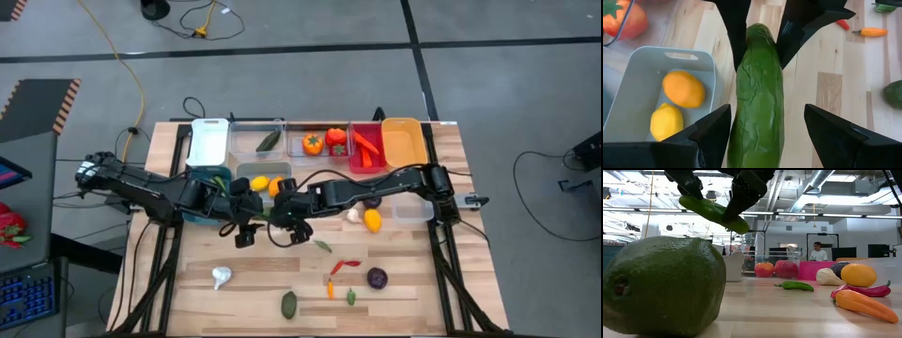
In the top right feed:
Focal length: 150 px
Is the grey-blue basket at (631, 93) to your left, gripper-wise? Yes
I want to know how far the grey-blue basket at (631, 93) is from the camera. 24.0 cm
